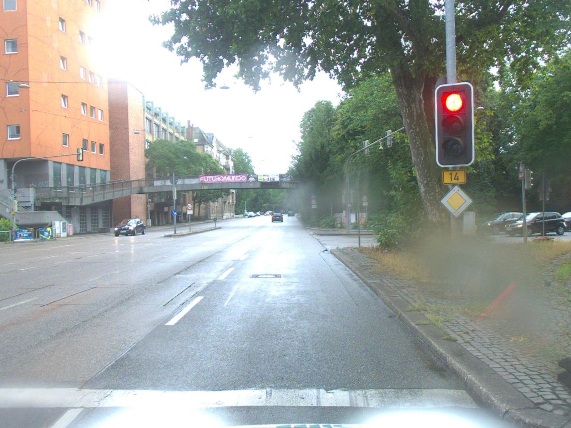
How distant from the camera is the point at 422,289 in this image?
421 inches

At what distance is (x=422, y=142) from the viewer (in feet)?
73.4

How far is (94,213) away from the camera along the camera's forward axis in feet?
223

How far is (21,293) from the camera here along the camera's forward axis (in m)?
12.0

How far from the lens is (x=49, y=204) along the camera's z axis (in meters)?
56.0

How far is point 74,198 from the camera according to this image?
5638cm

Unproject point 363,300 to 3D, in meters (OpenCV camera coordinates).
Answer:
(1.39, 1.47, 10.27)

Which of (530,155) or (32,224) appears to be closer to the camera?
(32,224)

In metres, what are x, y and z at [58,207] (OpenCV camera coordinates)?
(-23.57, -0.68, 60.16)

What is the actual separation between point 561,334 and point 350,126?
52.5m

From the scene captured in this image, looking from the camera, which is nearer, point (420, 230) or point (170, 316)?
point (170, 316)

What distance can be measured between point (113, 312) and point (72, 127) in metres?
58.8

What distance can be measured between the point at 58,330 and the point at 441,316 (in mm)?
5120

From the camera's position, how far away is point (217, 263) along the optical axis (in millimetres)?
18868

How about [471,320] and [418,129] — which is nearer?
[471,320]

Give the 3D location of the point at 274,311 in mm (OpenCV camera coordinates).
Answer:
(-172, 1479, 9153)

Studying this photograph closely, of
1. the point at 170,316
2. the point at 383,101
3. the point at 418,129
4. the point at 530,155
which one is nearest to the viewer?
the point at 170,316

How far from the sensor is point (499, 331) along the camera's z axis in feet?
23.0

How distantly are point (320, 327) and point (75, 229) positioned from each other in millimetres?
60216

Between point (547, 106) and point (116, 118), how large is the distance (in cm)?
5313

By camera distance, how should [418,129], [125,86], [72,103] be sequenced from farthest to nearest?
[125,86] → [72,103] → [418,129]

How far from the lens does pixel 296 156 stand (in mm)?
71076

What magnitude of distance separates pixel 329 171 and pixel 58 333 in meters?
55.4
